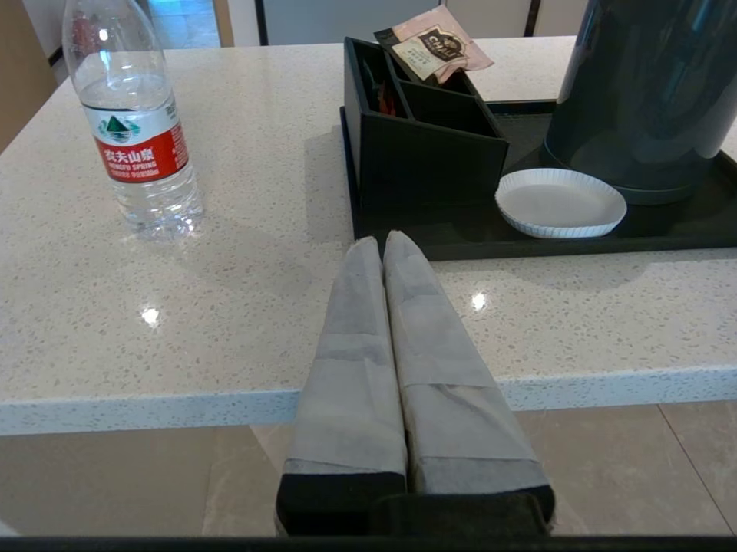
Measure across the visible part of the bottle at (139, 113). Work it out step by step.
Real span ≈ 5.4 cm
Endpoints: (89, 127), (175, 104)
Apparent span = √((175 - 89)² + (127 - 104)²) = 89 px
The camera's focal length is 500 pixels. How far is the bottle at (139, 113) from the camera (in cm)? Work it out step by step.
Depth = focal length × real span / apparent span = 500 × 5.4 / 89 = 30.3 cm
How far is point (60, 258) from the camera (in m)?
0.400
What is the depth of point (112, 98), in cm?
29.0
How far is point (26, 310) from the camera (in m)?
0.360
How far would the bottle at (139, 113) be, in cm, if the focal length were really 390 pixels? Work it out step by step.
Depth = focal length × real span / apparent span = 390 × 5.4 / 89 = 23.7 cm
